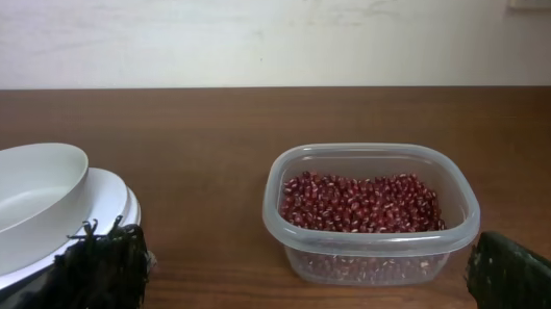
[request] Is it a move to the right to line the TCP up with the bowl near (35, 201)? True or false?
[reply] false
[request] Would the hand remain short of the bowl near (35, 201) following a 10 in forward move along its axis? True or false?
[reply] false
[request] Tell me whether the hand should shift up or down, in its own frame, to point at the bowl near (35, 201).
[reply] down
